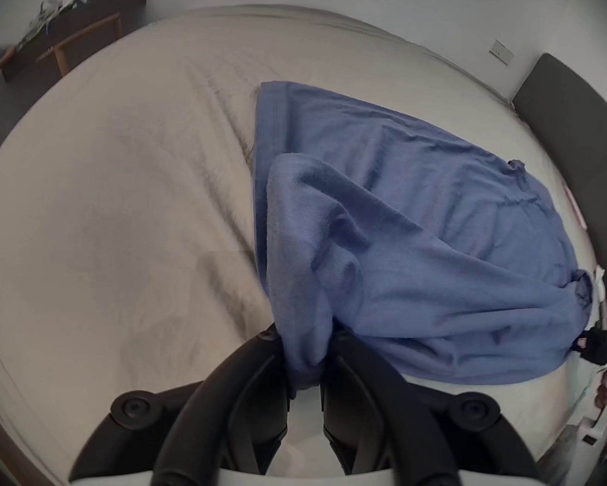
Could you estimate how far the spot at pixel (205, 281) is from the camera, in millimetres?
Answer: 128
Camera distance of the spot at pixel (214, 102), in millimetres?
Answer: 202
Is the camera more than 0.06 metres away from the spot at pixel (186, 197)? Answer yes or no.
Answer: Yes
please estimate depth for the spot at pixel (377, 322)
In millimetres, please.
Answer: 139
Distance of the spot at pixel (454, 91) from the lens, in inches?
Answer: 16.1
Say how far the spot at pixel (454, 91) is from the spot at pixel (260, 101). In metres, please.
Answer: 0.565
